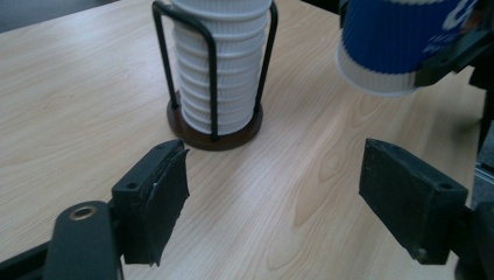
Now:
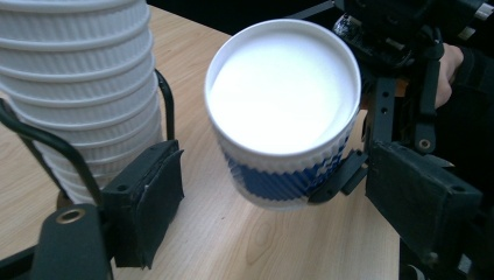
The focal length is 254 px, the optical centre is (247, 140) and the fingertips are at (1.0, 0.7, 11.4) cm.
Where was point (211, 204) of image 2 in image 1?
[289, 130]
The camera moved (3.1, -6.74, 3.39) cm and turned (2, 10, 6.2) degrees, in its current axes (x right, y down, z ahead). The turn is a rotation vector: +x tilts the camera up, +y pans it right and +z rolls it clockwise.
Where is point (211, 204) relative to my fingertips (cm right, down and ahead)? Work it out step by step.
Same point in image 1: (289, 130)
Lens distortion: small
With the camera's turn undone = (289, 130) rotated by (-2, -10, -6.2) degrees = (244, 137)
Disparity in y = 137 − 204 = -67 px
Pixels from centre = 137 − 140 = -3 px
Depth = (focal length × move down − pixels from centre × move ahead) ÷ disparity = (254 × (-6.74) − (-3) × 3.39) ÷ (-67) = (-1711.96 − (-10.17)) ÷ (-67) = -1701.79 ÷ (-67) = 25.4 cm
Right of the camera = (x − centre x) × depth ÷ focal length = (211 − 247) × 25.4 ÷ 254 = -3.6 cm
Down from the camera = (y − centre y) × depth ÷ focal length = (204 − 140) × 25.4 ÷ 254 = 6.4 cm
Offset = (right, down, depth) − fingertips = (-3.6, 6.4, 25.4) − (1.0, 0.7, 11.4) = (-4.6, 5.7, 14.0) cm
Would closing now pinch that exact spot? no
